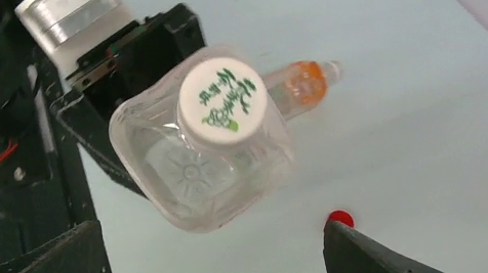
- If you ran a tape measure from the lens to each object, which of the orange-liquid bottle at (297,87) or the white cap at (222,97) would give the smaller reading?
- the white cap
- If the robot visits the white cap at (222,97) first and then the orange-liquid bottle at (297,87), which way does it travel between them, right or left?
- right
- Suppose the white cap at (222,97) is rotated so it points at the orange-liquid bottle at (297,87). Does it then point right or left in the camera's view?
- right
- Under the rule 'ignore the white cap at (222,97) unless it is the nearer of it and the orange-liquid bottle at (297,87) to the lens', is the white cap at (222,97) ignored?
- no
